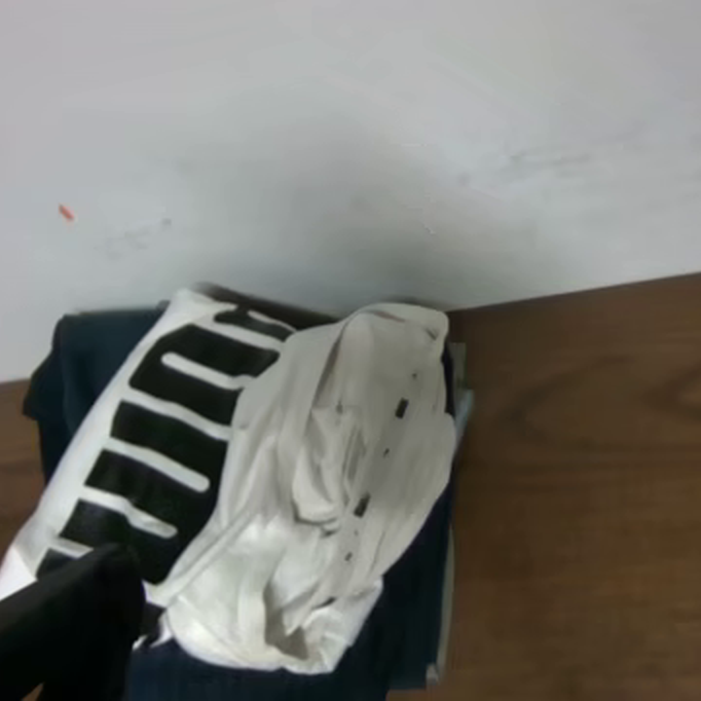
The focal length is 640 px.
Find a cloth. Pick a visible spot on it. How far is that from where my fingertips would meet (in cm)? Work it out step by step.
Where the fingertips would meet: at (434, 575), depth: about 9.5 cm
Cloth: at (343, 444), depth: about 33.7 cm
Ahead = object depth - fingertip depth = 33.7 - 9.5 = 24.2 cm
Right of the fingertips: about -5.1 cm
Down from the fingertips: about 1.6 cm
Total distance = sqrt(ahead^2 + right^2 + down^2) = sqrt(24.2^2 + (-5.1)^2 + 1.6^2) = 24.8 cm
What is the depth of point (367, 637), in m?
0.346
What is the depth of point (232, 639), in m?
0.305
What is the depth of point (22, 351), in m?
0.493
